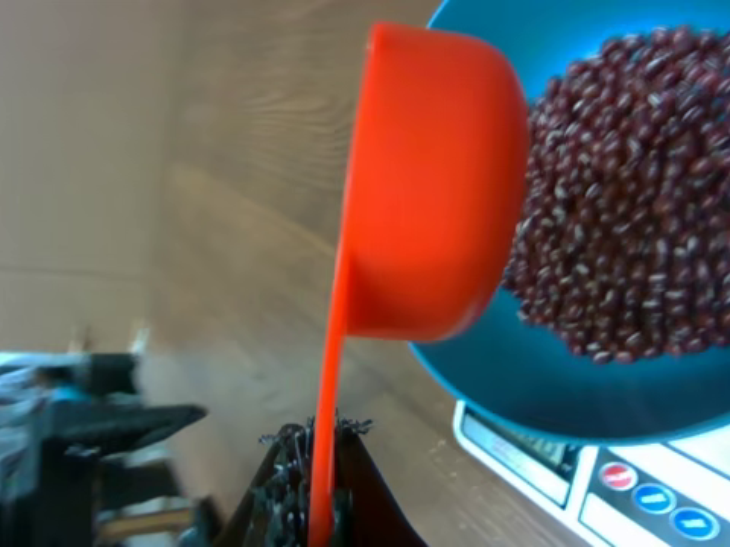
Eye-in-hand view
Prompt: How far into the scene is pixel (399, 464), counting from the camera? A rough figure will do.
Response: 34cm

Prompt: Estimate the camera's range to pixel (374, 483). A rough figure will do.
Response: 7cm

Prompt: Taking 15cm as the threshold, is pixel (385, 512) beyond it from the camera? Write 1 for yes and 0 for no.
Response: 0

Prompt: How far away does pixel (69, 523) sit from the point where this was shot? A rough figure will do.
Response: 24cm

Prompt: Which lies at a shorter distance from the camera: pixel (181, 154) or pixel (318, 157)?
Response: pixel (318, 157)

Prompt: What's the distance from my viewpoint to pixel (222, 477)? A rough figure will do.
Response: 58cm

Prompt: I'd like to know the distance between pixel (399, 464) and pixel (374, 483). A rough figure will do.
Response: 29cm

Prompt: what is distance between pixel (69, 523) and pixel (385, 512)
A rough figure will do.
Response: 25cm

